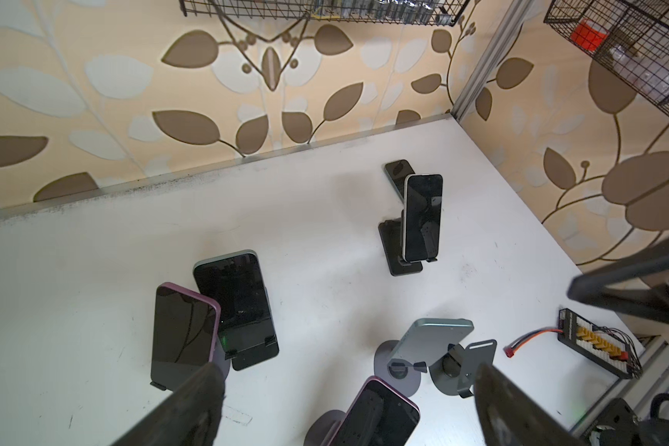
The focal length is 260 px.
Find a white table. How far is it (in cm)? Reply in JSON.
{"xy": [301, 223], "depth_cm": 53.1}
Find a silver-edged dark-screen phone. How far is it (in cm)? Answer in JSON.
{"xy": [420, 216], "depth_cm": 45.0}
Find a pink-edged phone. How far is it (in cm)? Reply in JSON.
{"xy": [183, 332], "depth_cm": 29.0}
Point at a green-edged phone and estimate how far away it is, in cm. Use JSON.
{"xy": [237, 303], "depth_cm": 32.8}
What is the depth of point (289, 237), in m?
0.51
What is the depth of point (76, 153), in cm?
44.0
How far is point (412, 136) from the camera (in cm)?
72.6
